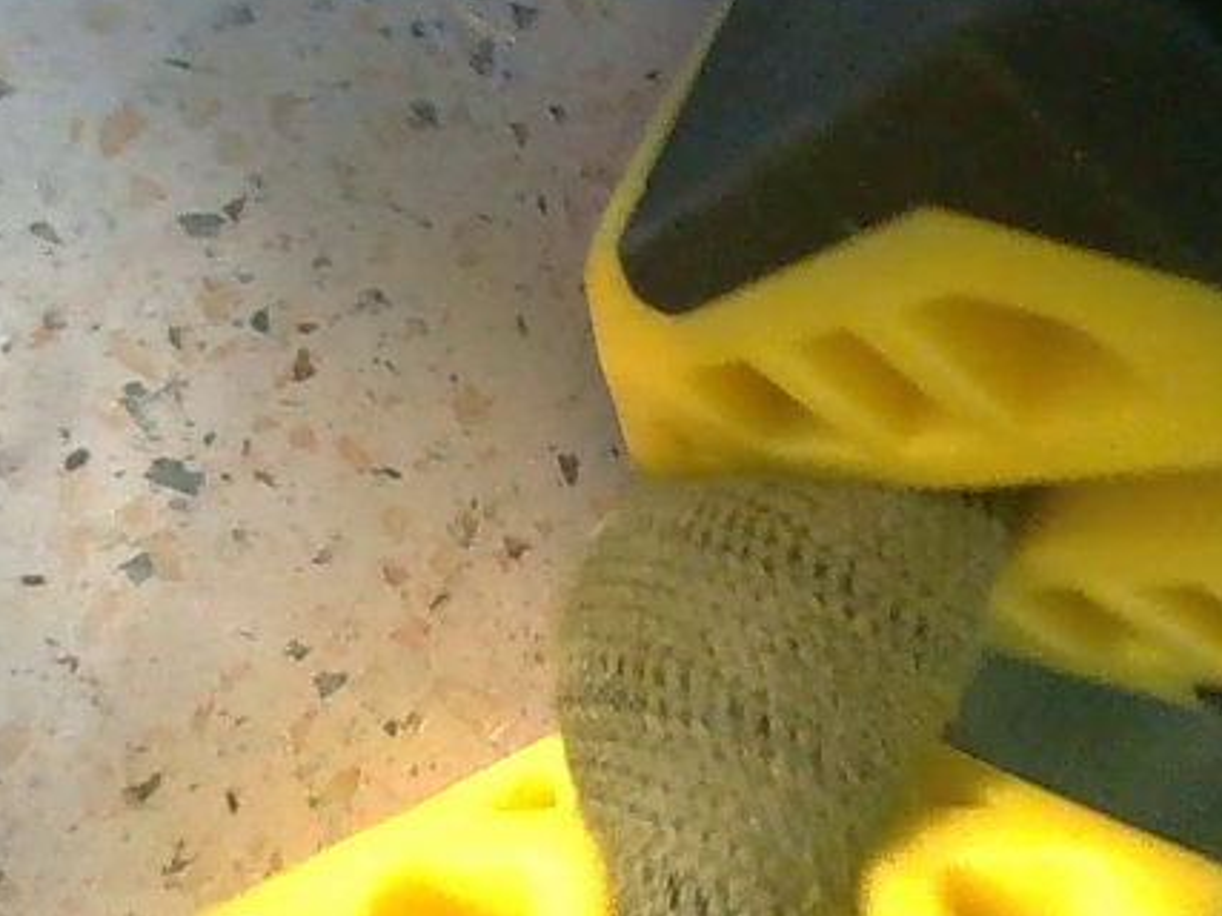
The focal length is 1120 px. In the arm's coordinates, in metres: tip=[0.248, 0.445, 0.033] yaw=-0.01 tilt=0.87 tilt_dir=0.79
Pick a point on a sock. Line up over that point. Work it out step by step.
Sock: at (762, 688)
Spot straight below the gripper: (609, 761)
Gap right in the picture ~ -0.014 m (measured parallel to the ground, though from here the point appears right of the landing spot)
Gap up in the picture ~ 0.012 m
Picture right, in the arm's axes = (cos(yaw), sin(yaw)) = (cos(-0.01), sin(-0.01)) = (1.000, -0.010)
Picture up, in the arm's axes = (-sin(yaw), cos(yaw)) = (0.010, 1.000)
Move = gap right * picture right + gap up * picture up = -0.014 * (1.000, -0.010) + 0.012 * (0.010, 1.000) = (-0.014, 0.012) m
Goal = tip + move = (0.248, 0.445) + (-0.014, 0.012) = (0.234, 0.457) m
Length of the move = sqrt((-0.014)**2 + 0.012**2) = 0.018 m
Already lined up (within 0.02 m)? 0.018 < 0.02, so yes
